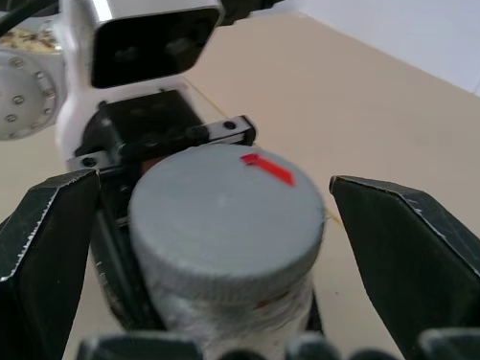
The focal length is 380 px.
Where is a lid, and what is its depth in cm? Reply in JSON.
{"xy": [226, 233], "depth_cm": 8.9}
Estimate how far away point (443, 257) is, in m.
0.063
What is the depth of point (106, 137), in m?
0.145
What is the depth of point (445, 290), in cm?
6.2
